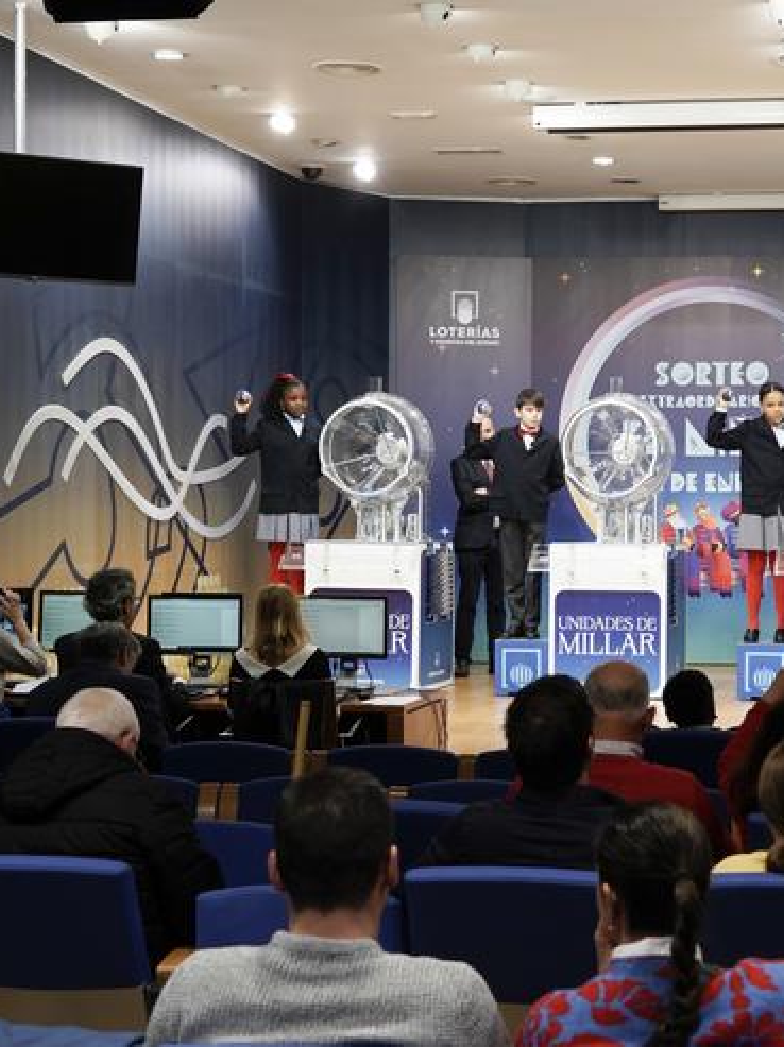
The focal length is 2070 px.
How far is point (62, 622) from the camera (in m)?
9.000
